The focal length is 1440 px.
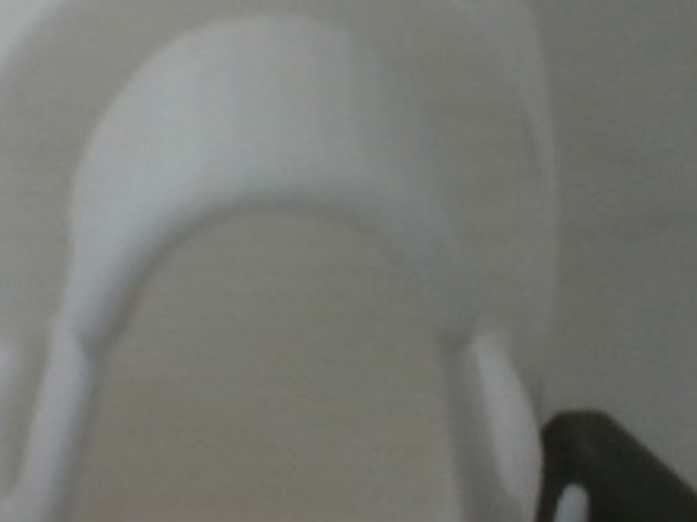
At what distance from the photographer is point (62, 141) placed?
137 mm

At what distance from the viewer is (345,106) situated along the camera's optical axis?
0.138 meters

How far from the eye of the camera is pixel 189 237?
0.440 feet

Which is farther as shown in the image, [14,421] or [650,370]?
[650,370]

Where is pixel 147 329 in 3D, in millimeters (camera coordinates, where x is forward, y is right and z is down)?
(136, -19, 7)

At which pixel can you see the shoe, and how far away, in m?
[243,214], 0.136 m

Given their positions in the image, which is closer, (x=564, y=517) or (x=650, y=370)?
(x=564, y=517)

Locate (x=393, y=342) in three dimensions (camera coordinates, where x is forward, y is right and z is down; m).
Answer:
(0.140, 0.004, 0.008)

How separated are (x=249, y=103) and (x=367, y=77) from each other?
0.041ft

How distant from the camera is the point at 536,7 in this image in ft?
0.474

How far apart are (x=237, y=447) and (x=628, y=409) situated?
5.0 cm

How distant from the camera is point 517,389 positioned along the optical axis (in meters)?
0.161

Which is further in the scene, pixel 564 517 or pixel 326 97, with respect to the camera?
pixel 326 97

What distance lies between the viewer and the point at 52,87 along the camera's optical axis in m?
0.136

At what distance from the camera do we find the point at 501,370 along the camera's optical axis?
6.30 inches

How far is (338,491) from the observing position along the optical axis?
0.451 feet
